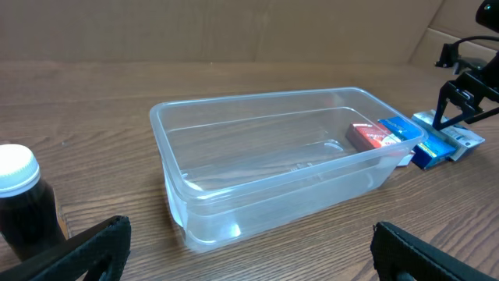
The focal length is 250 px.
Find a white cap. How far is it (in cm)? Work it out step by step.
Location: (19, 168)
Endpoints: (19, 145), (19, 193)
Size in pixels = 193 − 145 = 48 px
Physical size ≈ 3.2 cm
Distance from the camera = focal length × physical size ÷ size in pixels = 250 × 3.2 ÷ 48 = 16.7 cm
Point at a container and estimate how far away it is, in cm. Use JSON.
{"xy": [263, 164], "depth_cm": 36.3}
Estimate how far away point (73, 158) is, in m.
0.311
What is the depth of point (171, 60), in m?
0.589
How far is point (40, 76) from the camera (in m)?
0.440
